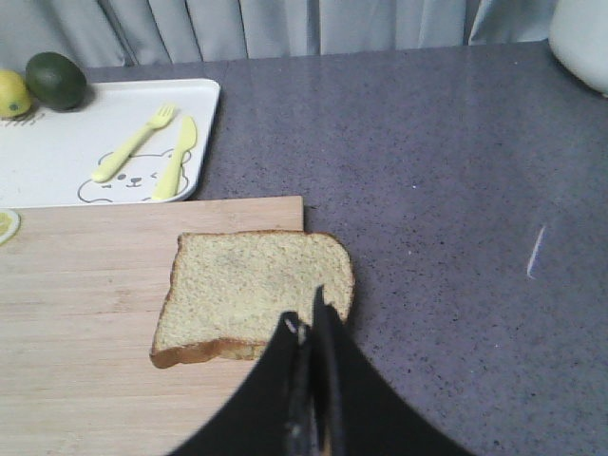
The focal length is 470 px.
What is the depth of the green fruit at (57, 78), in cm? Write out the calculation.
Real span ≈ 6.2 cm
Edge pixels: (38, 98), (73, 63)
Span in pixels = √((73 − 38)² + (98 − 63)²) = 49 px
Distance = focal length × real span ÷ span in pixels = 470 × 6.2 ÷ 49 = 59.5 cm
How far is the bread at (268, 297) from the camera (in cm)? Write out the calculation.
Real span ≈ 13.9 cm
Edge pixels: (165, 301), (352, 294)
Span in pixels = √((352 − 165)² + (301 − 294)²) = 187 px
Distance = focal length × real span ÷ span in pixels = 470 × 13.9 ÷ 187 = 34.9 cm
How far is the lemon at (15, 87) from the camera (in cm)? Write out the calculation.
Real span ≈ 5.4 cm
Edge pixels: (15, 72), (15, 115)
Span in pixels = 115 − 72 = 43 px
Distance = focal length × real span ÷ span in pixels = 470 × 5.4 ÷ 43 = 59.0 cm
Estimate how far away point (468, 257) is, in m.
0.404
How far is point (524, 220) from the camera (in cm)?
43.3
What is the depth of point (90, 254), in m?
0.410
